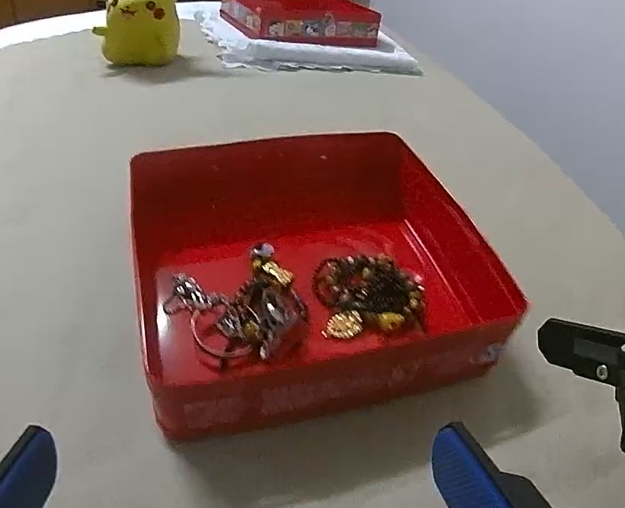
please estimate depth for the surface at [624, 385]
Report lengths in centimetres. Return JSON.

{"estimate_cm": 11.6}

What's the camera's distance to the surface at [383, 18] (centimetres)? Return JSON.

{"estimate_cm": 208.9}

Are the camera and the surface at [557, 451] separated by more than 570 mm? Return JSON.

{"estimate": false}

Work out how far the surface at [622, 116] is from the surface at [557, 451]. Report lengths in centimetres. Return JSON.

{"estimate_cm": 106.8}

